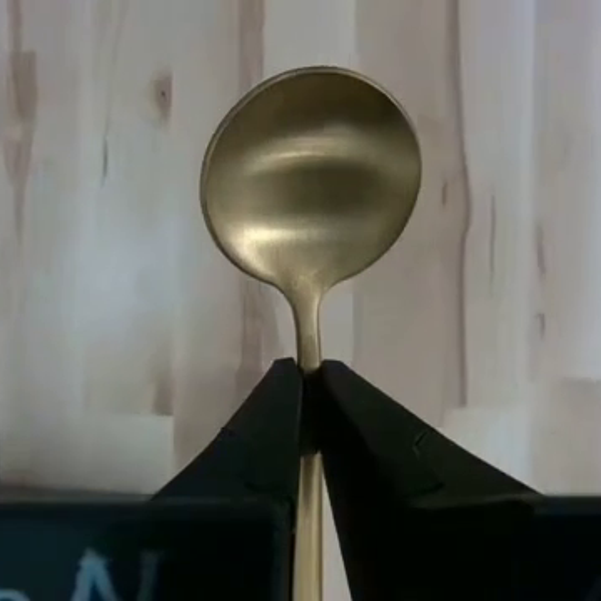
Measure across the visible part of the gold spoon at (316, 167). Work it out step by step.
True size ≈ 4.0 cm
Edges: (251, 274), (370, 80)
Apparent size = √((370 - 251)² + (274 - 80)²) = 228 px
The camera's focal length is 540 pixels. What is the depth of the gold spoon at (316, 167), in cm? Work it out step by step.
Depth = focal length · true size / apparent size = 540 · 4.0 / 228 = 9.5 cm
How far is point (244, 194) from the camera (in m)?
0.098
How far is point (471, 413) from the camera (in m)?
0.267
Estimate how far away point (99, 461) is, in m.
0.263
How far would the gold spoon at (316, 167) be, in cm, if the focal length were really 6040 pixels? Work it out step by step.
Depth = focal length · true size / apparent size = 6040 · 4.0 / 228 = 106.0 cm
